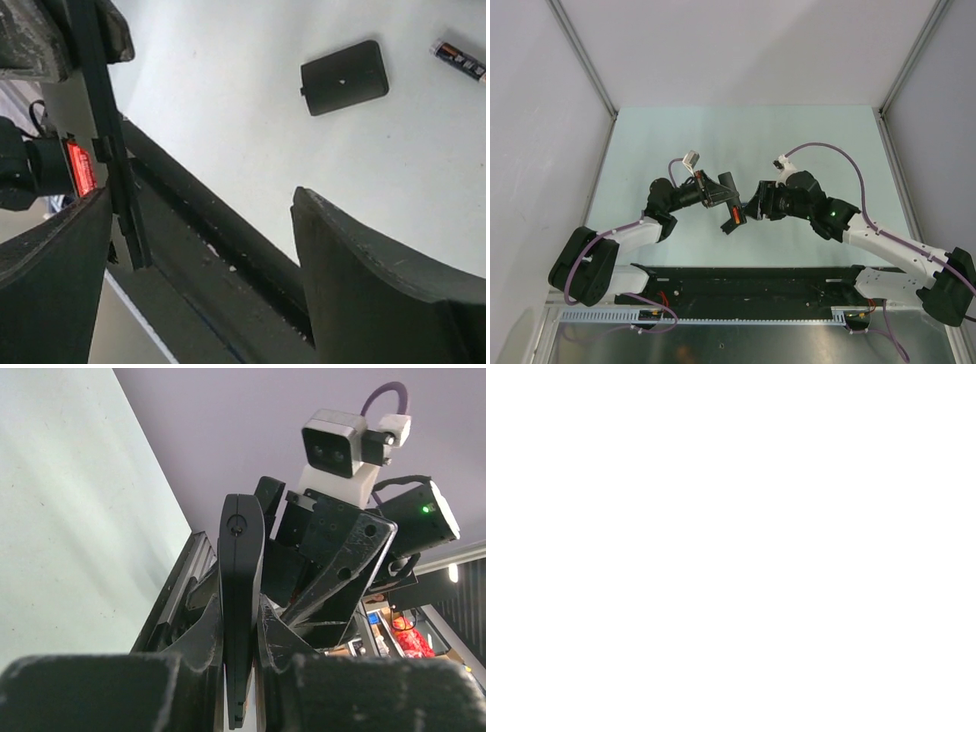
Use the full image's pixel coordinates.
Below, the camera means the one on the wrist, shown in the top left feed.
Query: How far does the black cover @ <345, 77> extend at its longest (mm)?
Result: 57 mm
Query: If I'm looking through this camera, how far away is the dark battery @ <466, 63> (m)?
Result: 0.251 m
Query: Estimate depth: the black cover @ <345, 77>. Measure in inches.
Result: 11.8 in
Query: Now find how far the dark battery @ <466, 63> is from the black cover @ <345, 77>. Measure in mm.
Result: 73 mm
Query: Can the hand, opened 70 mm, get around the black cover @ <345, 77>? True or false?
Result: True
